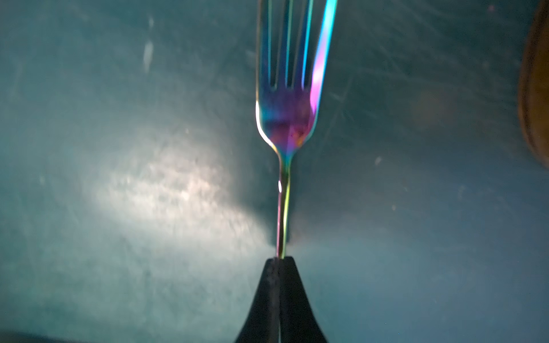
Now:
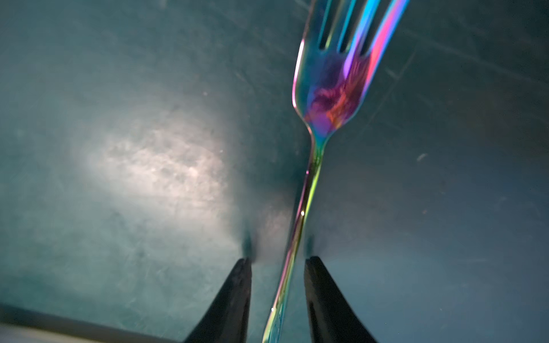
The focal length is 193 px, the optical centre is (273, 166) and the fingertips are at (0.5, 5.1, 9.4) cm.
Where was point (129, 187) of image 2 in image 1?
[133, 215]
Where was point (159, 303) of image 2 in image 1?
[168, 320]
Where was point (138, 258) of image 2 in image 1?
[145, 278]
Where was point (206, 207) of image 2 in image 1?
[199, 225]
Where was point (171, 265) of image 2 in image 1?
[175, 281]
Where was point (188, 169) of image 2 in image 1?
[181, 193]
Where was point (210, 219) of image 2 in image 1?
[204, 235]
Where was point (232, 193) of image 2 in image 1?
[220, 210]
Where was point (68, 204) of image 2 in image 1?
[82, 235]
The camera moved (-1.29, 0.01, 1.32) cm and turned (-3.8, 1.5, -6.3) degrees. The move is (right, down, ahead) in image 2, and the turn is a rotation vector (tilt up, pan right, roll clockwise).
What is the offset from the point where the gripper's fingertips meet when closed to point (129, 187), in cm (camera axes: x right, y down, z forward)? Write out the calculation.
Match in image 1: (133, 215)
Lens distortion: small
Corrected for the turn = (133, 215) rotated by (3.8, -1.5, 6.3) degrees = (123, 186)
Parallax in x = 123 - 129 = -6 px, too small to triangulate
Estimated depth: about 7.9 cm
Right of the camera = (x - centre x) * depth / focal length = (129 - 273) * 7.9 / 193 = -5.9 cm
Down from the camera = (y - centre y) * depth / focal length = (187 - 166) * 7.9 / 193 = 0.9 cm
Offset = (right, down, depth) - fingertips = (-5.9, 0.9, 7.9) - (0.5, 5.1, 9.4) = (-6.4, -4.2, -1.5) cm
Between the fingers? no
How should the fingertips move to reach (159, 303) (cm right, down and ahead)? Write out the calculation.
Match in image 1: (168, 320)
Lens distortion: small, but non-square pixels can throw off triangulation
Estimated depth: about 11.2 cm
Right of the camera: about -6.6 cm
Down from the camera: about 7.5 cm
Offset = (right, down, depth) - fingertips = (-6.6, 7.5, 11.2) - (0.5, 5.1, 9.4) = (-7.1, 2.4, 1.8) cm
Between the fingers? no
